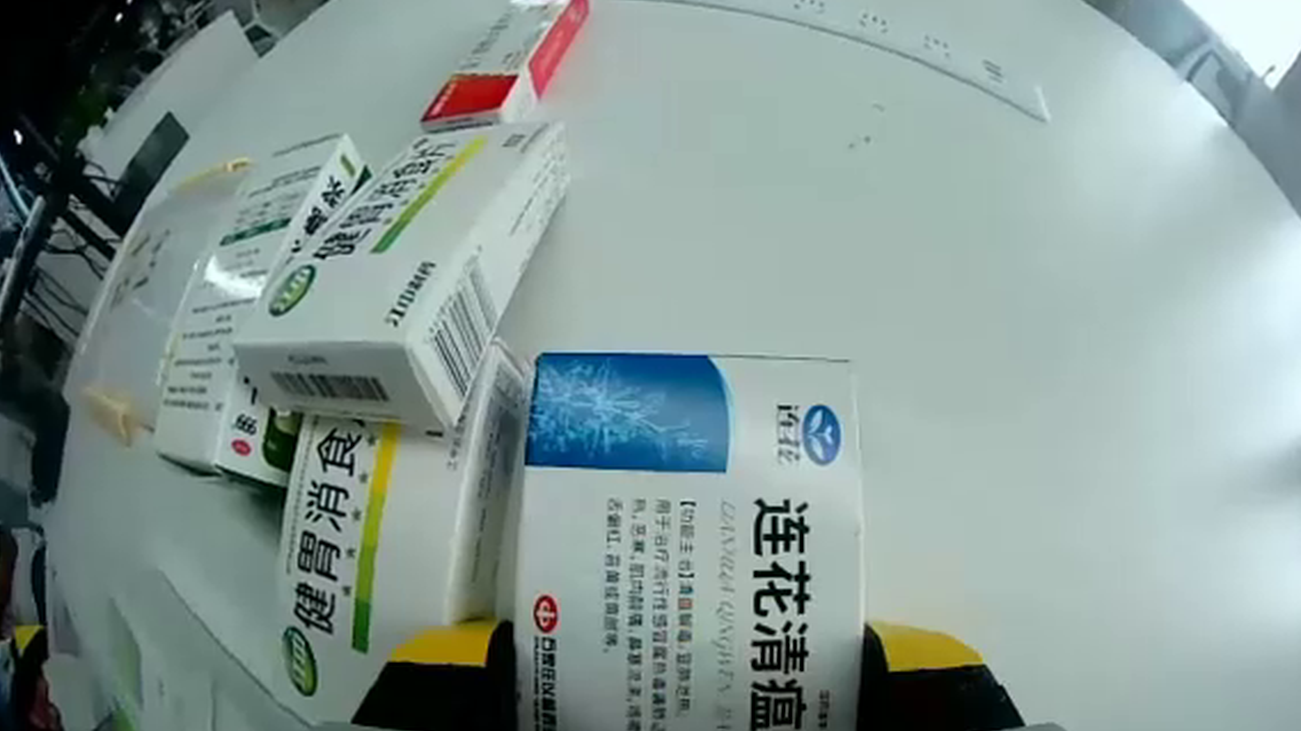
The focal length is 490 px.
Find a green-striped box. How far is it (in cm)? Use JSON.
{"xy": [349, 544], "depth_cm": 9.8}
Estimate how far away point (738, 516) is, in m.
0.099
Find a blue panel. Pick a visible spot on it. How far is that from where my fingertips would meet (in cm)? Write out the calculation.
Where the fingertips would meet: pixel (725, 611), depth ≈ 12.8 cm
Blue panel: pixel (628, 413), depth ≈ 10.5 cm
Ahead = object depth - fingertip depth = 10.5 - 12.8 = -2.3 cm
Right of the fingertips ≈ -2.4 cm
Down from the fingertips ≈ -5.5 cm
Total distance = sqrt(ahead^2 + right^2 + down^2) = sqrt((-2.3)^2 + (-2.4)^2 + (-5.5)^2) = 6.4 cm
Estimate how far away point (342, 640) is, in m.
0.091
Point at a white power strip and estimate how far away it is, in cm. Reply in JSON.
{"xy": [864, 28], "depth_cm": 21.2}
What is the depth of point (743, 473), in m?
0.101
